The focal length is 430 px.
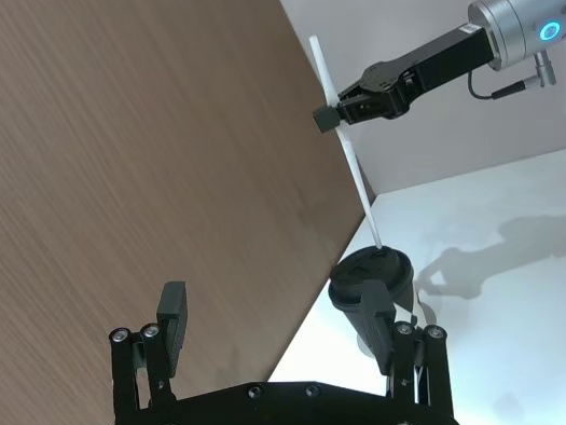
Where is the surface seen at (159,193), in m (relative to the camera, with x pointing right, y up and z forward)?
(-0.136, 0.021, 0.457)

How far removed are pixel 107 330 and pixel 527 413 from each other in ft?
1.175

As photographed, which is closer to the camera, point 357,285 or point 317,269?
point 357,285

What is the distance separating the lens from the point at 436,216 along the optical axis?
67.9 centimetres

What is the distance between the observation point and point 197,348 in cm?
45.6

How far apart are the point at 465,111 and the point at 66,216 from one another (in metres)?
0.612

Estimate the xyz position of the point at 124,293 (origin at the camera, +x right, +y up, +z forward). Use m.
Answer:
(-0.153, -0.079, 0.402)

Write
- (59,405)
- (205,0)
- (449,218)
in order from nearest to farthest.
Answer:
(59,405) → (205,0) → (449,218)

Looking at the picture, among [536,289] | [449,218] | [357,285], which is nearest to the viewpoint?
[357,285]

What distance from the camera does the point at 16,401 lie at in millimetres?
313

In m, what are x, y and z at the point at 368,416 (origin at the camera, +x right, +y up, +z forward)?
(0.024, -0.058, 0.122)

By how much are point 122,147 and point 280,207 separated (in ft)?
0.846

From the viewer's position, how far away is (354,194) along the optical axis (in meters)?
0.797

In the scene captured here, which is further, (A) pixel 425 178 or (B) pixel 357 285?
(A) pixel 425 178

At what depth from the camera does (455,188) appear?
73.0 centimetres

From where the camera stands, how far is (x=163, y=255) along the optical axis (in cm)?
44.5

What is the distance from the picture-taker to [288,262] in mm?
609

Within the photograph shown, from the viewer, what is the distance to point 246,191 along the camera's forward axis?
0.571 meters

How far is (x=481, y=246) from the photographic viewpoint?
0.558m

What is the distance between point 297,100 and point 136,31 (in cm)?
30.4

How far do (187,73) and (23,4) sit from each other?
193mm

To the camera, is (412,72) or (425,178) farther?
(425,178)

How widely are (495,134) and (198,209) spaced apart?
49.9 cm
